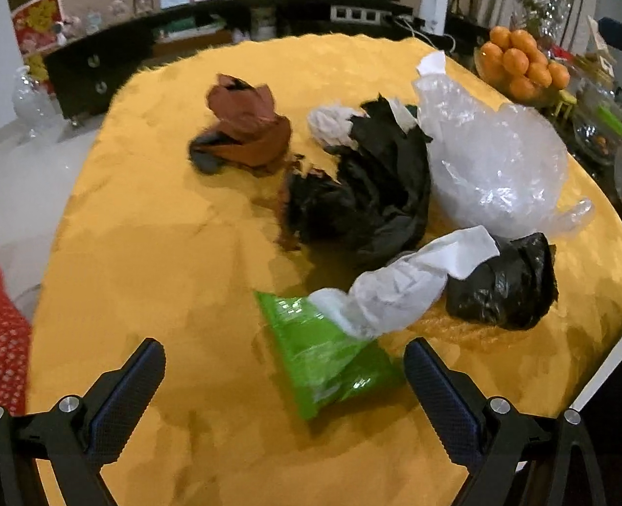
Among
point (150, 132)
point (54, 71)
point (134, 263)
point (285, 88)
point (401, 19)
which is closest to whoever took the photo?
point (134, 263)

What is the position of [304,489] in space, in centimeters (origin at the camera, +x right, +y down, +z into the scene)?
(0.0, 9.7, 9.8)

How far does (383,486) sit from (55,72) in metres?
1.59

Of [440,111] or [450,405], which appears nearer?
[450,405]

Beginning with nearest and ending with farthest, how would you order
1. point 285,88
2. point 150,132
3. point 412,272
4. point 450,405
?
point 450,405 < point 412,272 < point 150,132 < point 285,88

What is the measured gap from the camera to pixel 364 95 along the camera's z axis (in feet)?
1.05

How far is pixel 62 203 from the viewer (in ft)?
2.44

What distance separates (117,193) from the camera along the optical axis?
19.7cm

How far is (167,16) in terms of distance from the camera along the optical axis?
33.64 inches

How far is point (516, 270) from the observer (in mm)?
108

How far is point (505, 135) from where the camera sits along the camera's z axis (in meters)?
0.11

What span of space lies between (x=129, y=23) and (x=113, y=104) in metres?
1.00

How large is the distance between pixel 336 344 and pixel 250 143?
134 millimetres

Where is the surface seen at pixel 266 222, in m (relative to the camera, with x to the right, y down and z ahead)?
(-0.027, -0.019, 0.185)

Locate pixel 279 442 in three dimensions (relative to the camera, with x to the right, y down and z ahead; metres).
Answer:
(-0.012, 0.080, 0.110)

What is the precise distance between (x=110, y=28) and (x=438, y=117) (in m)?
1.39

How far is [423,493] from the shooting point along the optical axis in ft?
0.31

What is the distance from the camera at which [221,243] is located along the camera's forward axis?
173 millimetres

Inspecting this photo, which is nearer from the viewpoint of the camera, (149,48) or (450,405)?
(450,405)

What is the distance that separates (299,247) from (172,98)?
0.28 metres

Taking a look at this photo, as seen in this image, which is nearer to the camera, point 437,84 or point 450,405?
point 450,405

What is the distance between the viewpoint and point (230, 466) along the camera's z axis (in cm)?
10.1

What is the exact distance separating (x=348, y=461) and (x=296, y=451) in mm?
23
